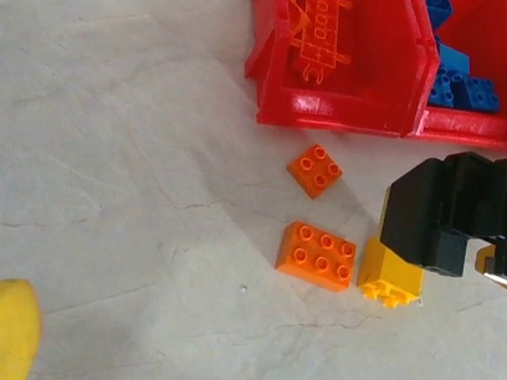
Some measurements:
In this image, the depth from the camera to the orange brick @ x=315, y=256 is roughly 12.8 in.
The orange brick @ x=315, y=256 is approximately 1.3 in in width.
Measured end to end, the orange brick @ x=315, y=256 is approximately 2.0 in.
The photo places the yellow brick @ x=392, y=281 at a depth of 12.7 in.
